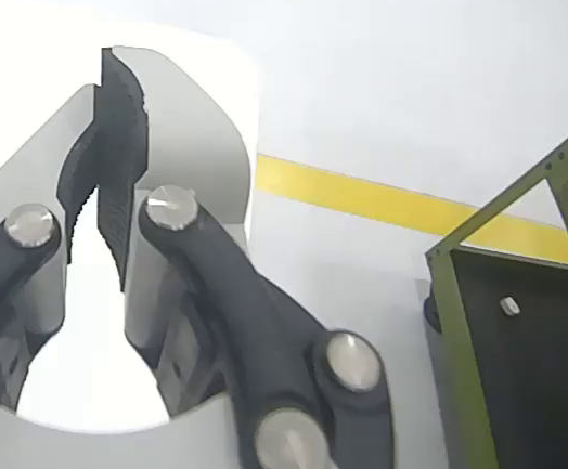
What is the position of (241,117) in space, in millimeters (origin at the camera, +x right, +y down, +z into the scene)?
(-34, -101, 468)

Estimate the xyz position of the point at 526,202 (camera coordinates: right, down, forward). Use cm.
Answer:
(52.9, -8.3, 137.2)

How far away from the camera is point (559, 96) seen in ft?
5.29

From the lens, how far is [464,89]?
1.52 meters

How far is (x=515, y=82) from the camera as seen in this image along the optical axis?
1590mm

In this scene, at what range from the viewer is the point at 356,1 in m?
1.57

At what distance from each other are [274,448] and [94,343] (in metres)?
0.32

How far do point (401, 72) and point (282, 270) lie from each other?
70.1cm

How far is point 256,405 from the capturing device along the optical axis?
0.07m

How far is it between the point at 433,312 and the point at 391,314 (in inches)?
3.01

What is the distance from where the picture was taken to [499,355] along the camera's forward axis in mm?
1007

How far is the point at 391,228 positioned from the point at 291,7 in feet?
2.26

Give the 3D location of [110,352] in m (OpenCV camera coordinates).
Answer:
(-0.113, 0.080, 0.359)

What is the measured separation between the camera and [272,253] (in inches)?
44.02

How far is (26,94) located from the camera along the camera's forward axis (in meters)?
0.41

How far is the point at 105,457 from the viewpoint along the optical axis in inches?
2.65

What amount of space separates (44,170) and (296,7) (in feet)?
5.00

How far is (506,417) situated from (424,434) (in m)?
0.16
